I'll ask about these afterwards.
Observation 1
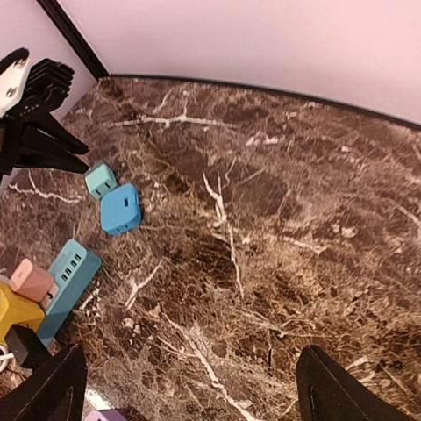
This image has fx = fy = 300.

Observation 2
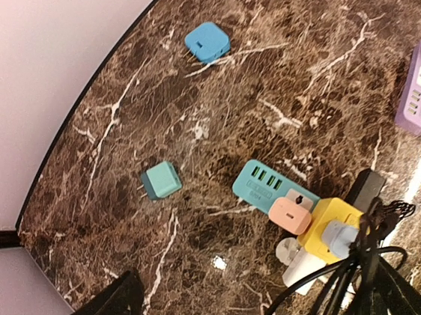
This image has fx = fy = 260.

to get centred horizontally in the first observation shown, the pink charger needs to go right.
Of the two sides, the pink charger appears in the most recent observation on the right.
